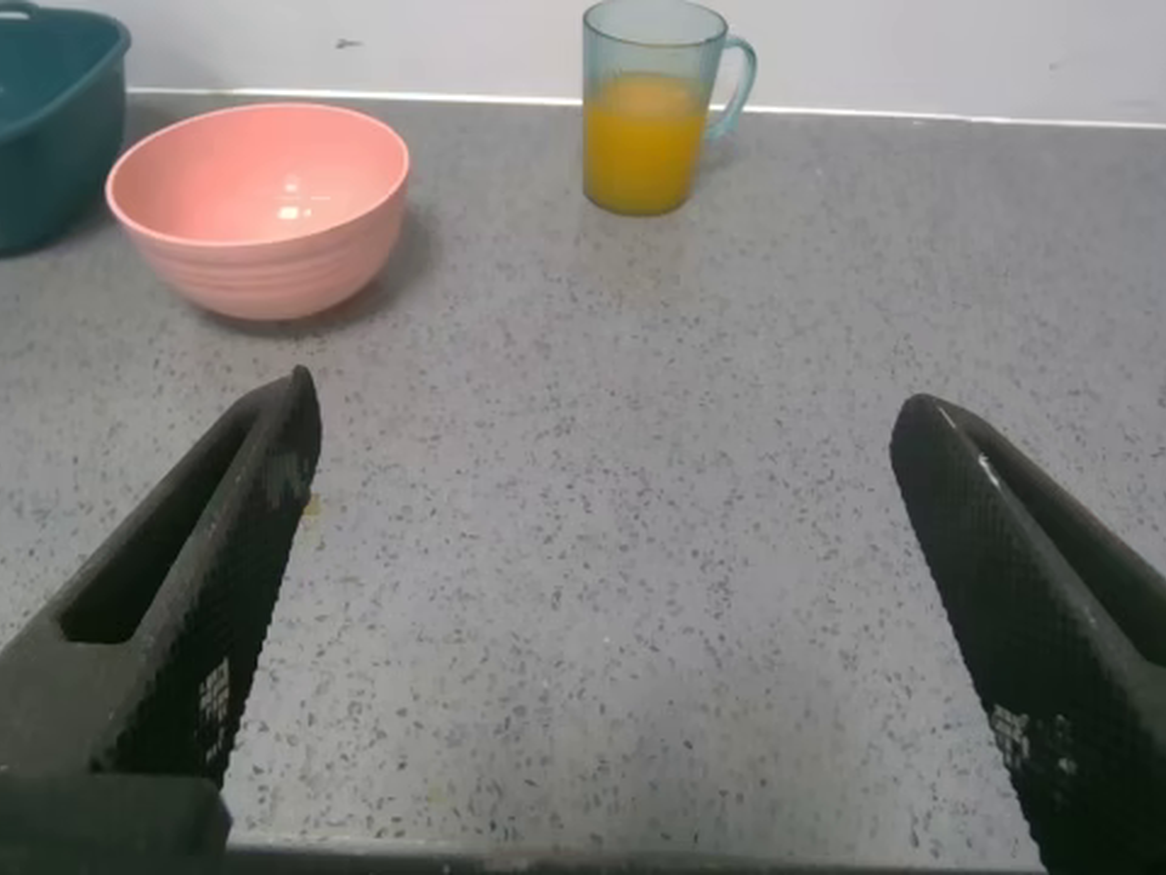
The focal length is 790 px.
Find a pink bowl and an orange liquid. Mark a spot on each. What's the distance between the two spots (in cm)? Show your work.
Pink bowl: at (256, 193), depth ~ 45.8 cm
Orange liquid: at (644, 113), depth ~ 45.9 cm
Difference in the image plane ~ 23.1 cm
Depth difference = 45.9 - 45.8 = 0.1 cm
Distance = sqrt(difference in the image plane**2 + depth difference**2) = sqrt(23.1**2 + 0.1**2) = 23.1 cm
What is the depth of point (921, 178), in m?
0.557
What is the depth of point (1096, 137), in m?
0.612
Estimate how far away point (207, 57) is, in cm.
61.7
